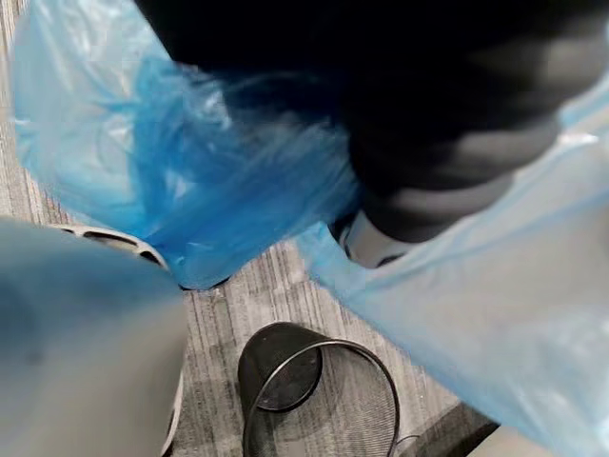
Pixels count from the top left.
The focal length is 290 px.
Tell me the distance between the camera and pixel (46, 382). [centimetres] Digits only.
6.2
How far does the camera sit from pixel (245, 329)? [centimetres] Digits only.
57.4
Tell me the distance from the viewpoint to pixel (466, 430). [centimetres] Digits only.
76.2
Give me the range from the camera to pixel (270, 158). [centimetres] Digits only.
8.6
What is the distance between pixel (331, 436) and pixel (270, 158), measured point to point? [centimetres] Digits only.
70.9
What's the camera depth reading for pixel (331, 436)? [centimetres] Digits only.
62.5
